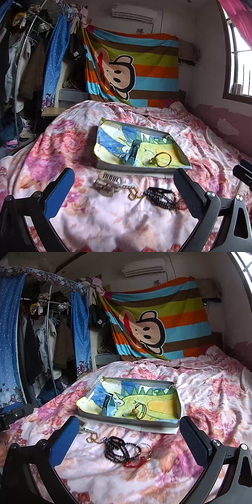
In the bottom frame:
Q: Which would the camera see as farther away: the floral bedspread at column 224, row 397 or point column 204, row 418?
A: It's the floral bedspread at column 224, row 397.
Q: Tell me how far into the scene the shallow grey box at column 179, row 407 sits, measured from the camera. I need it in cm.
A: Roughly 36 cm from the viewpoint.
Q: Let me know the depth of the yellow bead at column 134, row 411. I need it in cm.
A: 38 cm or so.
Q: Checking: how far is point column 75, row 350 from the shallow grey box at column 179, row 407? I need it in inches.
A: That's roughly 46 in.
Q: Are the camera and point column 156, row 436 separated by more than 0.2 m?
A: Yes
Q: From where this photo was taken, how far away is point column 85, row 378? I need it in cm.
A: The depth is 77 cm.
